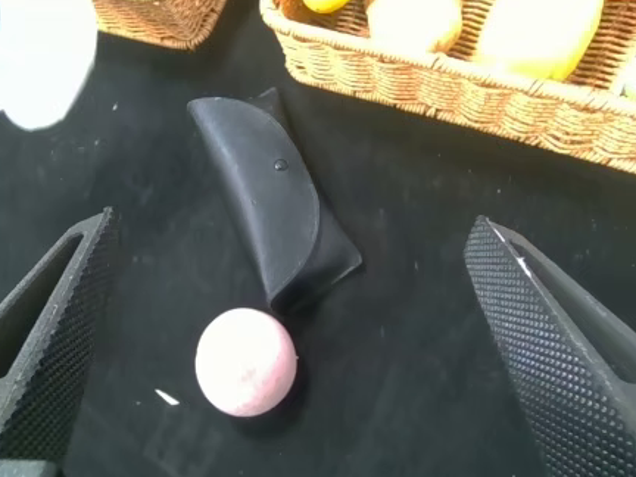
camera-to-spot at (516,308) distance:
5in
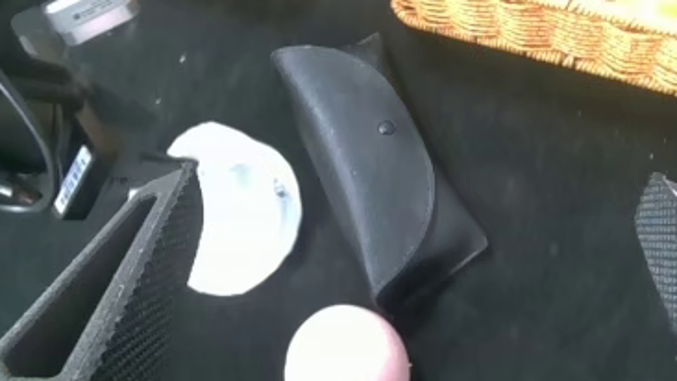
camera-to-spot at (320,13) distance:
17in
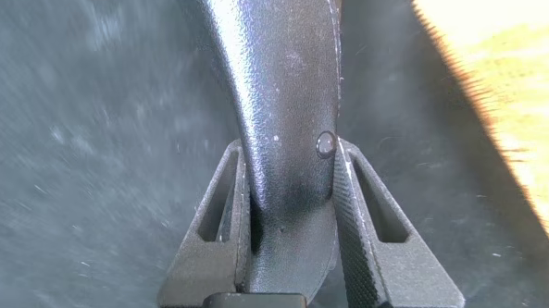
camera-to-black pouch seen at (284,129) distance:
4in
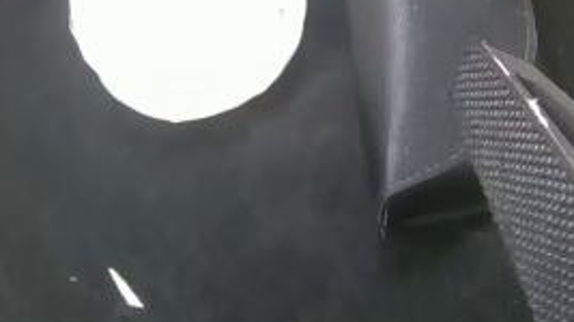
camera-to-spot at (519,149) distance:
5in
